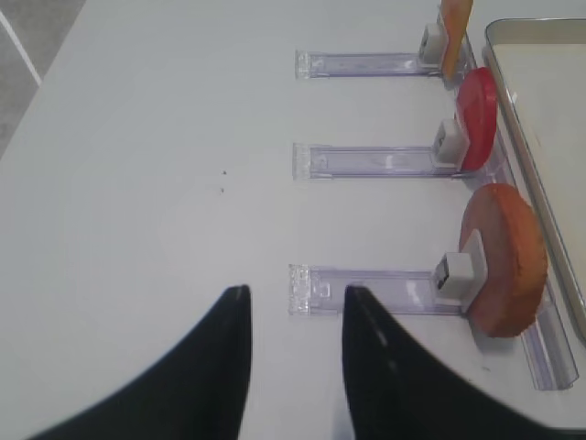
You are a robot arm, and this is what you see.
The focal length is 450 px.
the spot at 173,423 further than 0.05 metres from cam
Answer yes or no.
Yes.
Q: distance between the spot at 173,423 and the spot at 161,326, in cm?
approx 28.7 centimetres
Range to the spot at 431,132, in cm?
42.5 centimetres.
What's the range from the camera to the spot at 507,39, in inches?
I'd say 19.5 inches.
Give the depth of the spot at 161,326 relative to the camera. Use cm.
I'd say 32.9 centimetres.
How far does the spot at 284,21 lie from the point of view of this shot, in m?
Looks like 0.540 metres.
